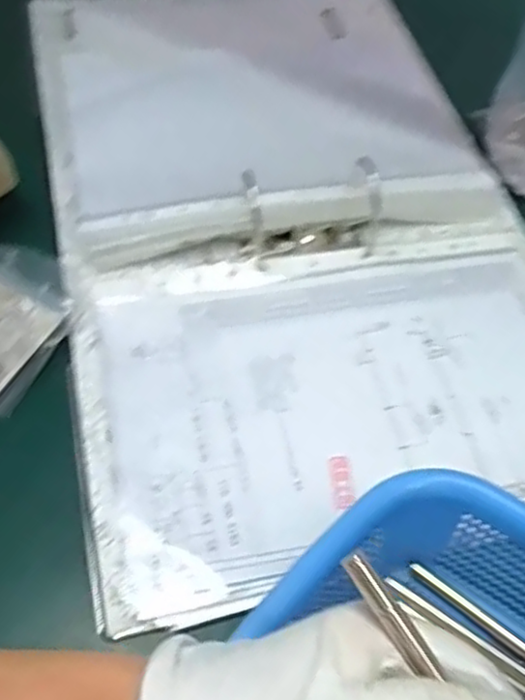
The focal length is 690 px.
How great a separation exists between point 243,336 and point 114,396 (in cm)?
9.0

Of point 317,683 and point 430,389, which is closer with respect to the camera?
point 317,683

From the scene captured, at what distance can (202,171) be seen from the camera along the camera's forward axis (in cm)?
56.4

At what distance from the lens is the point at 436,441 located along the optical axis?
0.407 m

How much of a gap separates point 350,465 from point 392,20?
1.653 feet

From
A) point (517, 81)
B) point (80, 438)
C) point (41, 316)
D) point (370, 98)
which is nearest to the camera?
point (80, 438)

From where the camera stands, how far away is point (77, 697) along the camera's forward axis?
0.211 m

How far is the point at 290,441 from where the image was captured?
0.407 m

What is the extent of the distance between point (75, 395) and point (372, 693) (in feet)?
0.987

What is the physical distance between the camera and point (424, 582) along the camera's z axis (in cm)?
35.7

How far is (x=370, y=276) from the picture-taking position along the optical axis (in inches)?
19.40

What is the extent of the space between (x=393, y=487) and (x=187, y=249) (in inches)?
10.28

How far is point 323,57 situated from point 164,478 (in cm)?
45.6

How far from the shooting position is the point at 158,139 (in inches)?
22.52

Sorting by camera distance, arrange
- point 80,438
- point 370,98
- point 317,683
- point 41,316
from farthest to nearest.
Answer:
1. point 370,98
2. point 41,316
3. point 80,438
4. point 317,683

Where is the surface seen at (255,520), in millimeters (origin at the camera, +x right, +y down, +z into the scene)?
(-4, 94, 372)

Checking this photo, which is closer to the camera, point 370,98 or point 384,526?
point 384,526

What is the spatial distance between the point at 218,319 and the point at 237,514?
146mm

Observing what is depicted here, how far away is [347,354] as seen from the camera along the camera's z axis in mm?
452

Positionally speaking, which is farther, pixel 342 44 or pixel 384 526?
pixel 342 44

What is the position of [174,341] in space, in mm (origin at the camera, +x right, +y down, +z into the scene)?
(-56, -3, 459)

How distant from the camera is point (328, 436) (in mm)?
409

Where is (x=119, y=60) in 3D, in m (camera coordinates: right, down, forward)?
(-0.116, -0.236, 0.628)
